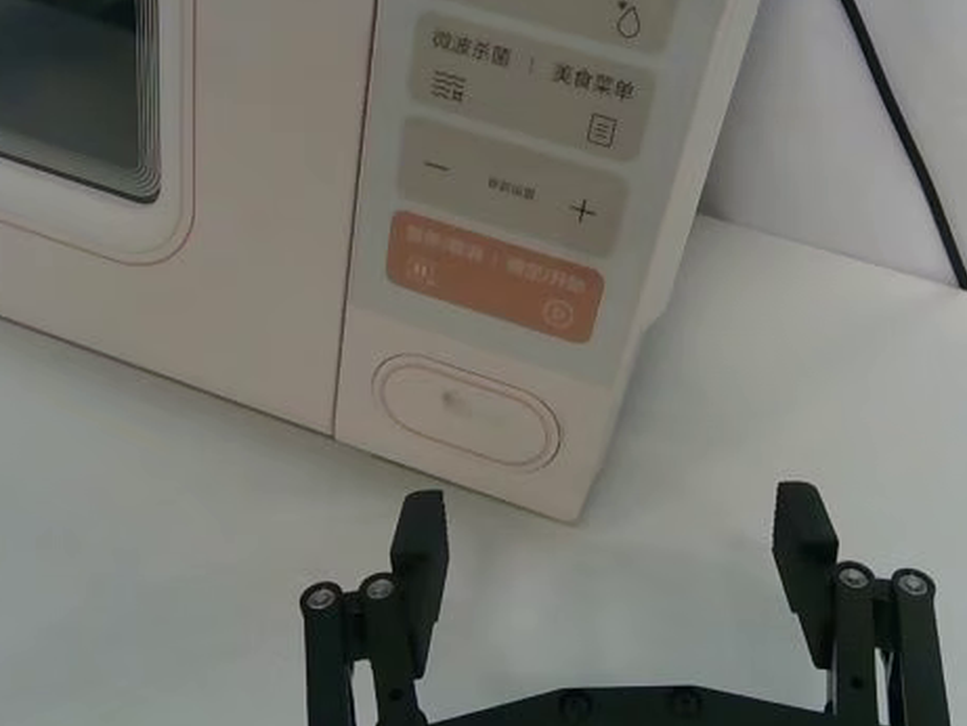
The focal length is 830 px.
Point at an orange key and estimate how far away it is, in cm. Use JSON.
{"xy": [493, 275], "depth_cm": 21.9}
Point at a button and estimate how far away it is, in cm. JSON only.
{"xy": [464, 414], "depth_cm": 24.1}
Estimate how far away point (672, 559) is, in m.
0.261
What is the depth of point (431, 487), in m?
0.267
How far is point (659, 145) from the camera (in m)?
0.193
